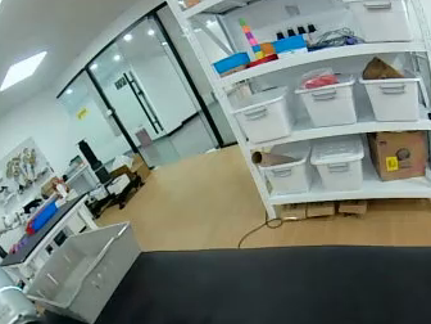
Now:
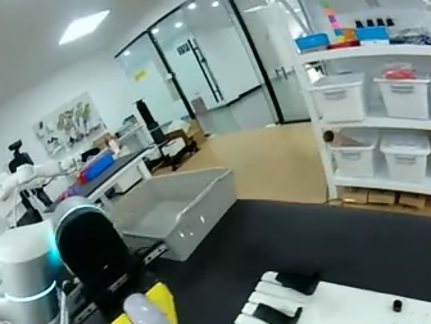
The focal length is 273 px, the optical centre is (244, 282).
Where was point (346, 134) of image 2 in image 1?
[276, 151]
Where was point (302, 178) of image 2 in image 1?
[241, 201]
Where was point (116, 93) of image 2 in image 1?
[60, 134]
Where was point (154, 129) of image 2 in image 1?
[98, 168]
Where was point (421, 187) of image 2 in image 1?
[359, 192]
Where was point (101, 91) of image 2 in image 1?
[47, 134]
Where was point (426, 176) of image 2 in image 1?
[364, 180]
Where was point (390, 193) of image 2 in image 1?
[329, 204]
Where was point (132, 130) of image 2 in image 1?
[79, 171]
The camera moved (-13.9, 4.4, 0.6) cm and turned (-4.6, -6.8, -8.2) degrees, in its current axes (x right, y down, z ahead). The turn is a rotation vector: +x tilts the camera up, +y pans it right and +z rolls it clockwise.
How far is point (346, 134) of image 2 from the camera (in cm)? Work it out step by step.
In image 1: (276, 151)
Lens distortion: too large to triangulate
Depth ~ 151.2 cm
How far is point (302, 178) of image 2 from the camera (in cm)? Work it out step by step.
In image 1: (241, 201)
Lens distortion: too large to triangulate
Depth ~ 208.9 cm
